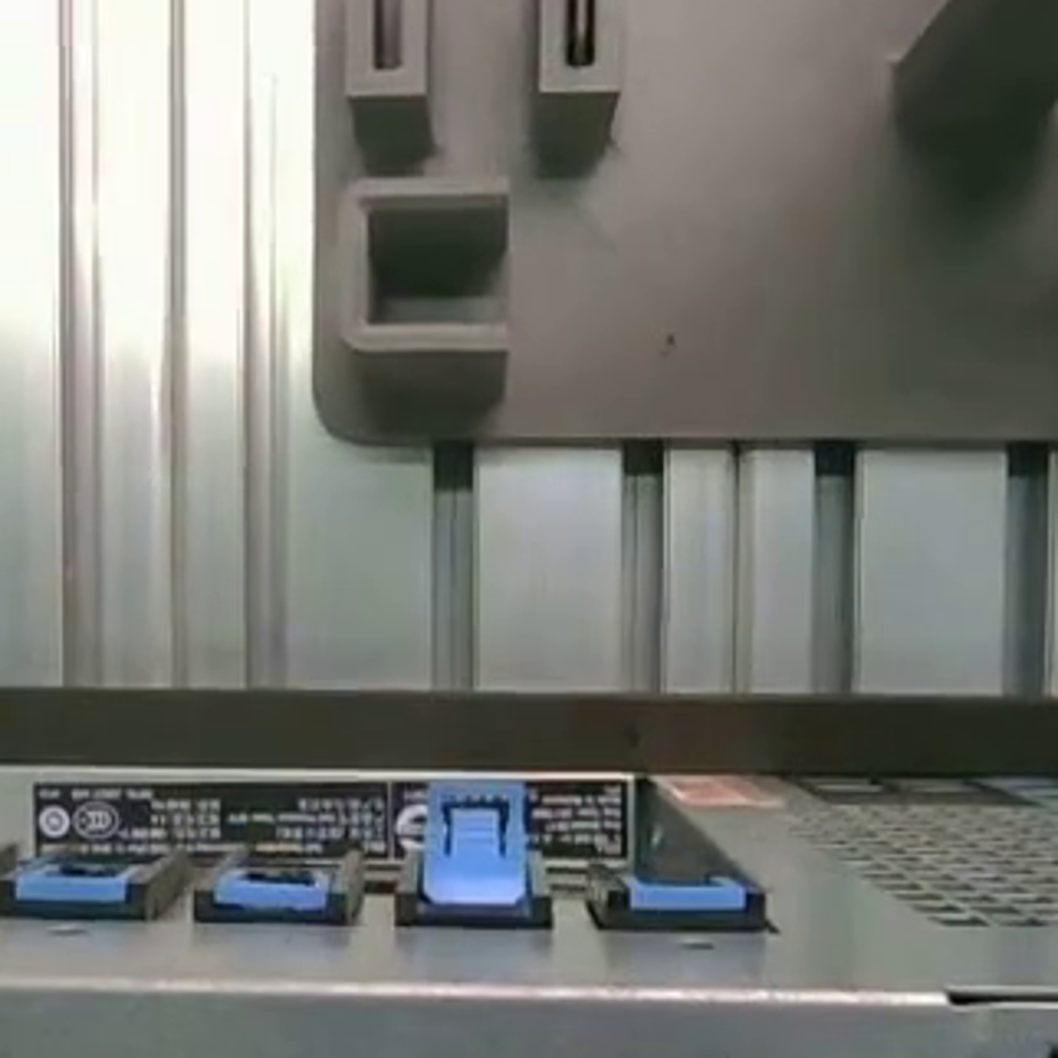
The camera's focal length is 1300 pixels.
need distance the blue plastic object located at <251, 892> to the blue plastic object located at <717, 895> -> About 1.8 in.
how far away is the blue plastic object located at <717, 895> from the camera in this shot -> The depth is 5.0 in.
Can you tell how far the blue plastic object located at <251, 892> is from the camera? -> 5.1 in from the camera.
